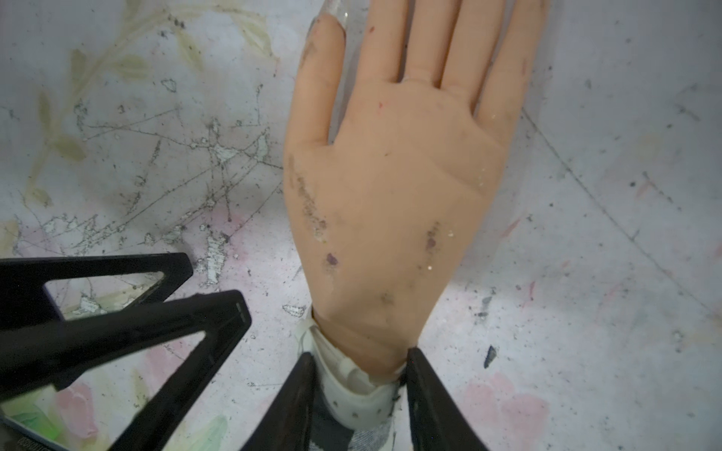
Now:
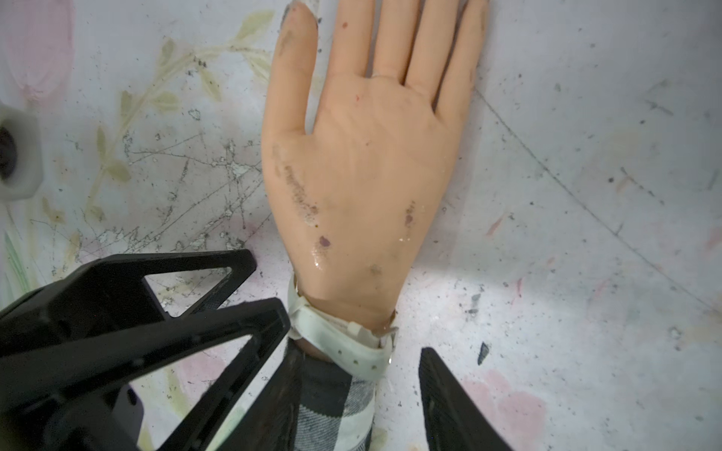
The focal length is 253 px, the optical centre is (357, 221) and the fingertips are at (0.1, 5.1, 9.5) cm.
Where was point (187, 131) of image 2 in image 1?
[159, 104]
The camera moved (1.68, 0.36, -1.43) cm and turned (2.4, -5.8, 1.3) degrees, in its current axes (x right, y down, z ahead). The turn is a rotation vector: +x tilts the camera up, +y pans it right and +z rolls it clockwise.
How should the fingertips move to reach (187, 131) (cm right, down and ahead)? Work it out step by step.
In image 1: (159, 104)
Lens distortion: small
With the camera's turn undone = (159, 104) rotated by (-2.4, 5.8, -1.3) degrees = (198, 128)
Shift in x = 198 - 187 = 11 px
Pixels from centre = 198 - 357 = -159 px
Depth = (focal length × move right - pixels from centre × move ahead) / shift = (253 × 1.68 - (-159) × (-1.43)) / 11 = (425.04 - 227.37) / 11 = 197.67 / 11 = 18.0 cm
Right of the camera ≈ -12.1 cm
Down from the camera ≈ -6.0 cm
Offset = (right, down, depth) - fingertips = (-12.1, -6.0, 18.0) - (0.1, 5.1, 9.5) = (-12.2, -11.1, 8.5) cm
Is that point where the fingertips would close? no
